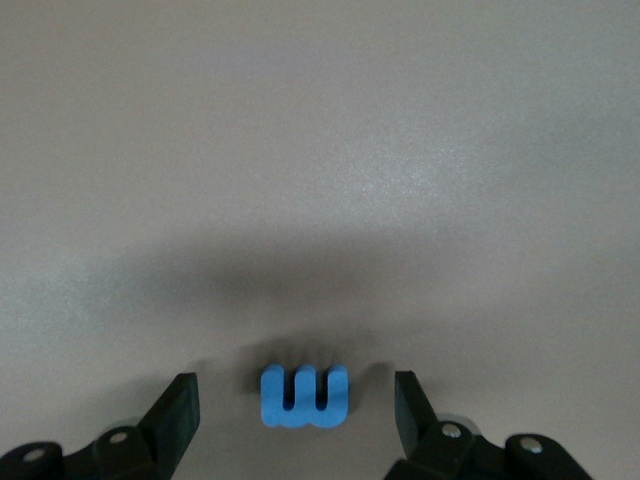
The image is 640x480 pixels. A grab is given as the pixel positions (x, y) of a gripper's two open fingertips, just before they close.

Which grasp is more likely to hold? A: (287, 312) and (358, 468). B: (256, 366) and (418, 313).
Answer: A

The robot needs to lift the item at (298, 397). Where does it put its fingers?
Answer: [[305, 340], [305, 445]]

